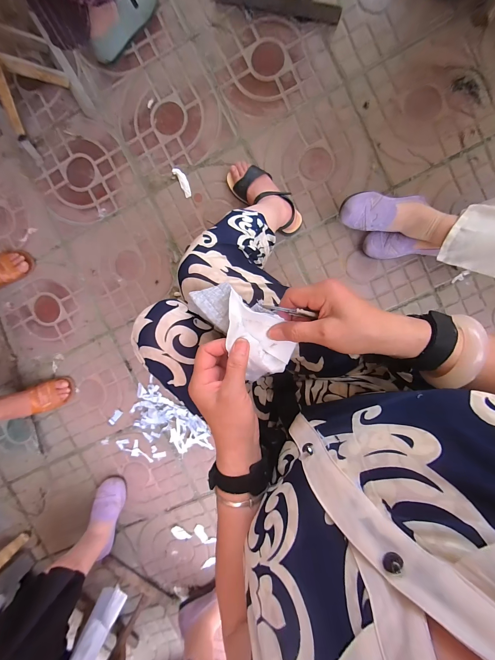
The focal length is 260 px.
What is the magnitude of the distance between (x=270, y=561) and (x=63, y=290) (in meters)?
0.878

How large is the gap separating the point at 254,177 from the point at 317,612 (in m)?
0.761

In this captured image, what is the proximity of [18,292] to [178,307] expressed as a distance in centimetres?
78.5

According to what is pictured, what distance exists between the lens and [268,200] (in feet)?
1.893

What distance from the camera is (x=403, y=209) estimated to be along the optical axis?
55.4 cm

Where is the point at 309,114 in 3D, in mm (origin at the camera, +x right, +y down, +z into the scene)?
(163, -566, 670)

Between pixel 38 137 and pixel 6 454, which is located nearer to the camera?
pixel 38 137

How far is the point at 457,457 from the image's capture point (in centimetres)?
16.7

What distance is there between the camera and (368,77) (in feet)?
2.127

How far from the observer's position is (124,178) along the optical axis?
73.5 centimetres

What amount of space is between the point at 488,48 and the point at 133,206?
0.958 m

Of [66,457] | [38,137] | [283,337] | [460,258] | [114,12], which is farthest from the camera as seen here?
[66,457]

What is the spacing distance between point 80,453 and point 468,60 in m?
1.549

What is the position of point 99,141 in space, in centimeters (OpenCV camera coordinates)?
(-42.1, -53.6, 72.5)

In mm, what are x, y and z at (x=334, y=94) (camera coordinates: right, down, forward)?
(224, -606, 656)

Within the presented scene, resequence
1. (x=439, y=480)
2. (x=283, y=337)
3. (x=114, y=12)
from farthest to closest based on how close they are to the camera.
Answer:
(x=114, y=12)
(x=283, y=337)
(x=439, y=480)

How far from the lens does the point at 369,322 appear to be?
243mm

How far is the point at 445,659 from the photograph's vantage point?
0.400 ft

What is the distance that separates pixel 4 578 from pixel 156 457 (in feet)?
2.173

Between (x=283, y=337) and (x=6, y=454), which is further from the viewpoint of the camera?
(x=6, y=454)

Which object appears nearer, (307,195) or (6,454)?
(307,195)

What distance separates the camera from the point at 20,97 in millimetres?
728

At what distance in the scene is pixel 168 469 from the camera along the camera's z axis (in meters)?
0.832
